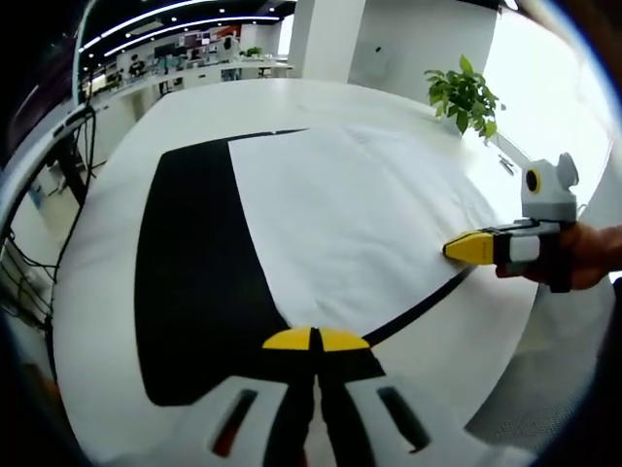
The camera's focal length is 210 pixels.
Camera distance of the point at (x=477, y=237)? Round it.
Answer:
about 14 centimeters
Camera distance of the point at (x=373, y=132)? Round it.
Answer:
about 34 centimeters
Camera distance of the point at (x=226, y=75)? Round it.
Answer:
about 293 centimeters
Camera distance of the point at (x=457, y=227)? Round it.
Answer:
about 20 centimeters
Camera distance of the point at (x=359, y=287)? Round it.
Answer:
about 14 centimeters
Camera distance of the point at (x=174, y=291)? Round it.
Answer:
about 12 centimeters
